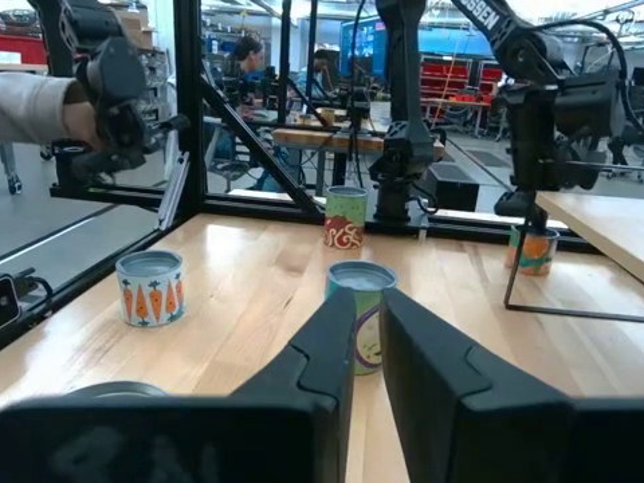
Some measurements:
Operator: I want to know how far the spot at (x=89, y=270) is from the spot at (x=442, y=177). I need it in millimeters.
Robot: 2409 millimetres
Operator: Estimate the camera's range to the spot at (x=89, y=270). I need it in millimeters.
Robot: 538 millimetres
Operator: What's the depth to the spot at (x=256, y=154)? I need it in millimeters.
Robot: 748 millimetres
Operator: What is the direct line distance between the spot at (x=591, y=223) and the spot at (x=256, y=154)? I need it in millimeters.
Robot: 531 millimetres
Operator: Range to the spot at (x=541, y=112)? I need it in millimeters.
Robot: 538 millimetres
